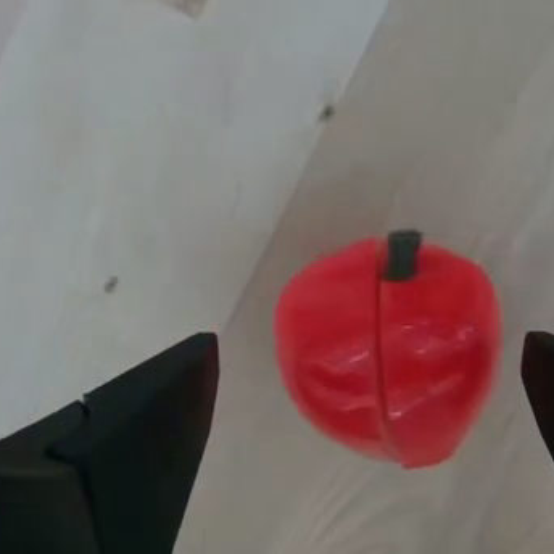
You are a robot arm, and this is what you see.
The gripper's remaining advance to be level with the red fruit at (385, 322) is 0.009 m.
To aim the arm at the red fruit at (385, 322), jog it 0.003 m right and 0.004 m up.
